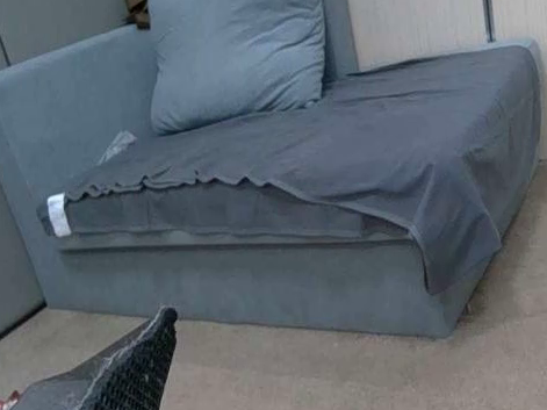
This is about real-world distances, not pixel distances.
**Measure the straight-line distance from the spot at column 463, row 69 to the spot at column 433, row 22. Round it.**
Approximately 0.3 m

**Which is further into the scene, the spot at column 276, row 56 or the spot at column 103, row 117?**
The spot at column 103, row 117

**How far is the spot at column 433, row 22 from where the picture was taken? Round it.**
Approximately 1.6 m

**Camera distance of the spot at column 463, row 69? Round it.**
Approximately 1.3 m

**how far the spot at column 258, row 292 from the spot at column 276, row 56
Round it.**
Approximately 0.6 m

